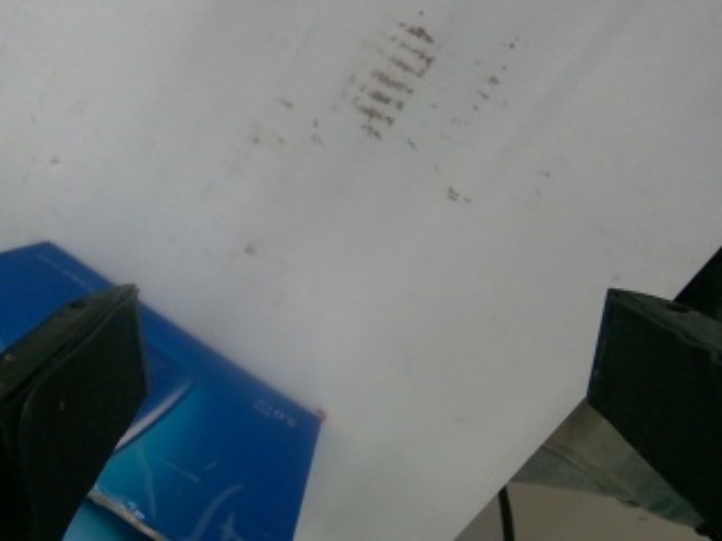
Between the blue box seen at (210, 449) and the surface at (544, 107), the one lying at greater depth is the surface at (544, 107).
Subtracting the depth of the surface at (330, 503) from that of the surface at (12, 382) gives -13.0 in.
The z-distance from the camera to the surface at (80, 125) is 12.9 in.
